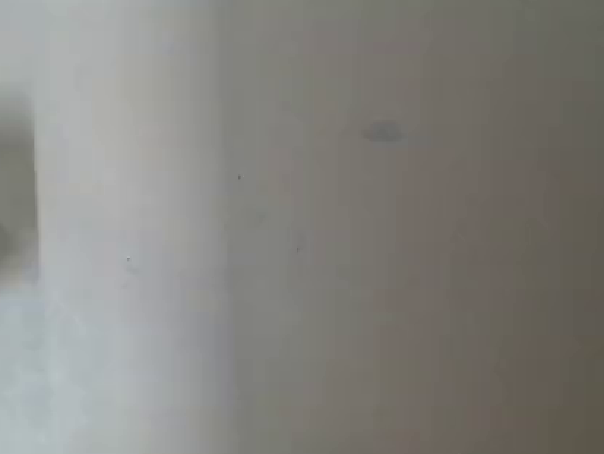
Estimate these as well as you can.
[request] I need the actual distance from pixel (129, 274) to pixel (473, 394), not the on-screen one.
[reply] 40.9 centimetres.
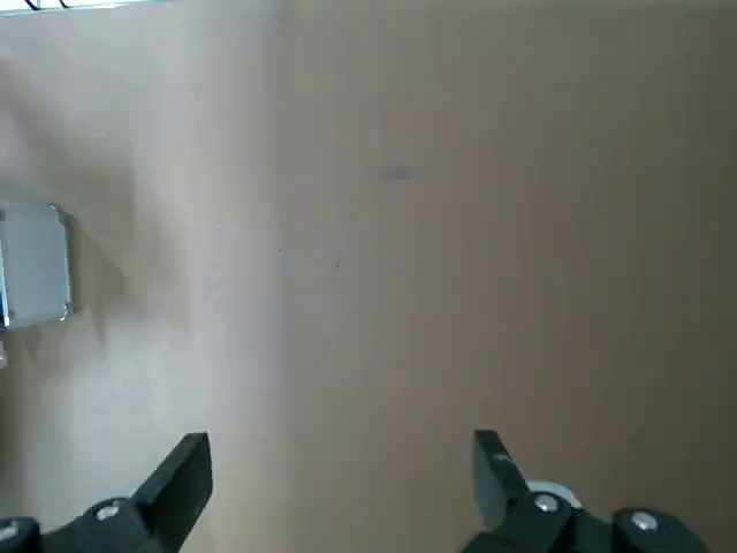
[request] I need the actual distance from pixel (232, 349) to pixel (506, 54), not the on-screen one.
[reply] 56.1 centimetres.
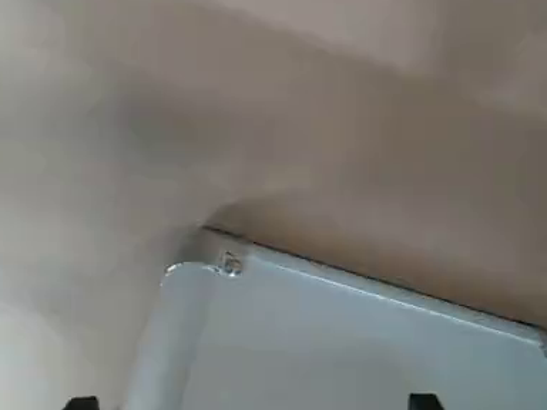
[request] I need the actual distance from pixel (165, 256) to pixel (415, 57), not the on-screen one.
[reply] 11.6 centimetres.
